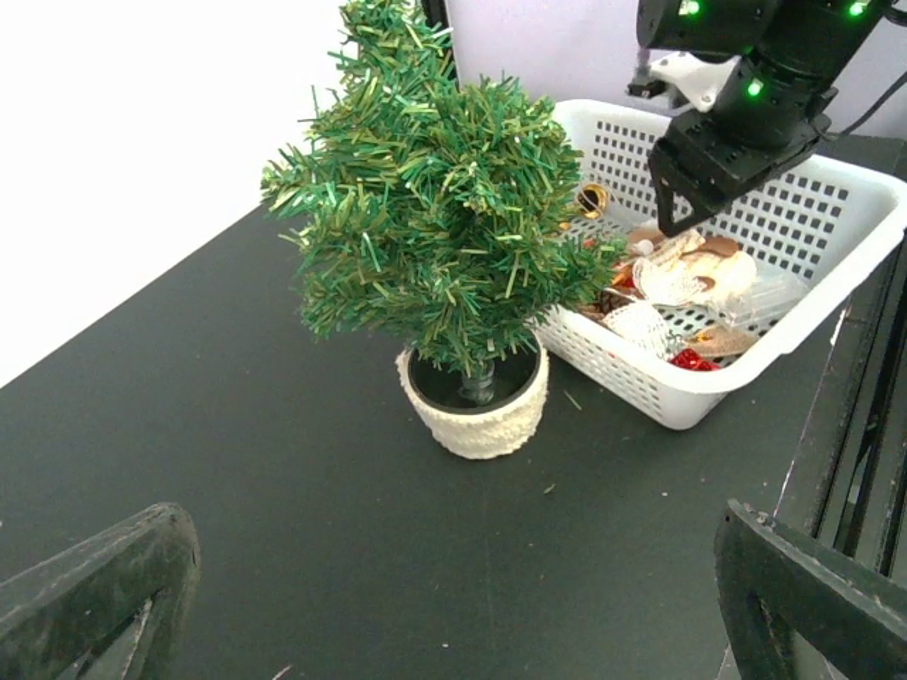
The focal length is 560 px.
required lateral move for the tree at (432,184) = left
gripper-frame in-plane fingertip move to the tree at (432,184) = left 1 inch, up 1 inch
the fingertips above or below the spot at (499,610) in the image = above
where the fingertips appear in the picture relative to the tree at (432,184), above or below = below
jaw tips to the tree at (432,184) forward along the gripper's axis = 8 inches
